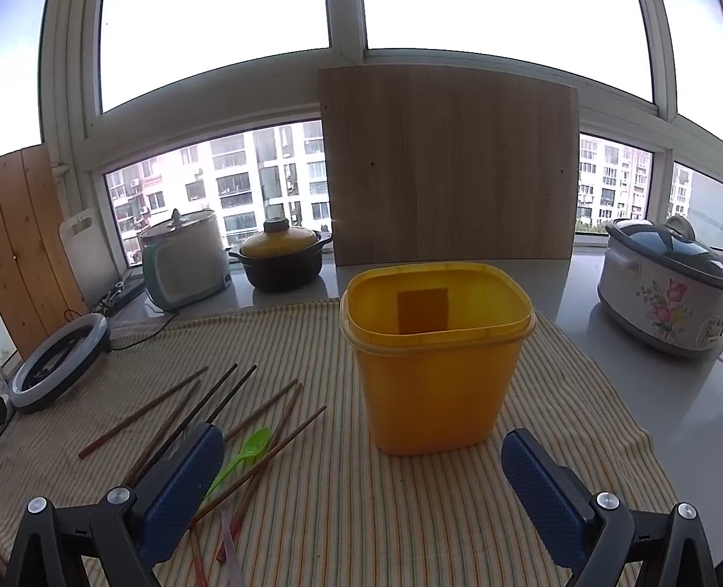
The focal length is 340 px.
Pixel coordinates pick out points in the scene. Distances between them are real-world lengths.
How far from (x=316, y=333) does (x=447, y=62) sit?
2.055ft

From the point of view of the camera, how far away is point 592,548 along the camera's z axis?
0.04 metres

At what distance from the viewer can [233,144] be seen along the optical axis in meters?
0.68

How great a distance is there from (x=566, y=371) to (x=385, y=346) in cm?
29.0

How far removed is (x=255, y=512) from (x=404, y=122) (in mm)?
645

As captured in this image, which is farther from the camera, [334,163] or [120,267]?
[120,267]

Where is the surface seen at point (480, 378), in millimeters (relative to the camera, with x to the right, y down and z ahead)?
(86, 60, 227)

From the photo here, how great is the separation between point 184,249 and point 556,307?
2.167 ft

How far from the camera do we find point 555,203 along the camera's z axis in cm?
63.6

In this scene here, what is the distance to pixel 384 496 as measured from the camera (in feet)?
0.80

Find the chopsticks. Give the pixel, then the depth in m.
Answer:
[233, 395], 0.364 m

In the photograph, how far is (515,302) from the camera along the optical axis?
0.847ft

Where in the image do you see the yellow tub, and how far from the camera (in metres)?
[436,363], 0.213 metres

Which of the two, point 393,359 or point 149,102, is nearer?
point 393,359

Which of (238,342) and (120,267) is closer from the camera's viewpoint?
(238,342)

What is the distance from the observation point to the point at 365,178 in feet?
2.05

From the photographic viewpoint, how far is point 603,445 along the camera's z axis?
247 millimetres

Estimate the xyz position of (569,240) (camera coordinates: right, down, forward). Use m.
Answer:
(0.483, -0.135, 0.669)

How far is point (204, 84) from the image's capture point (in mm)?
555

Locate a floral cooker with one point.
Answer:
(667, 288)
